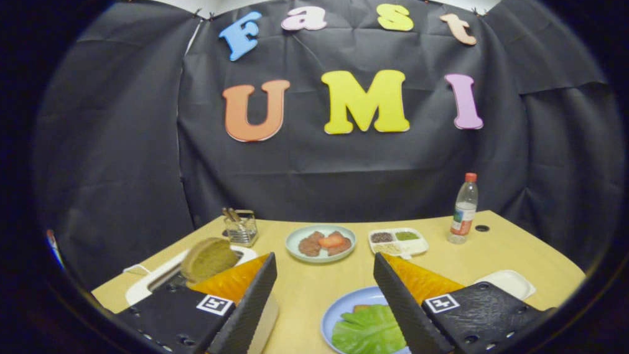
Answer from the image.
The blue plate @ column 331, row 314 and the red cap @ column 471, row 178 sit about 19.2 inches from each other.
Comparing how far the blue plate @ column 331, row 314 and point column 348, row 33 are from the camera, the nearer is the blue plate @ column 331, row 314.
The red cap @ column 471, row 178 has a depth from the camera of 16.1 inches.
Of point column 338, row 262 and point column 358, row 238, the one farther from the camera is point column 358, row 238.
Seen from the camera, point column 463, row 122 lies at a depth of 26.5 inches.
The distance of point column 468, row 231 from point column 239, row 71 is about 46.2 inches.
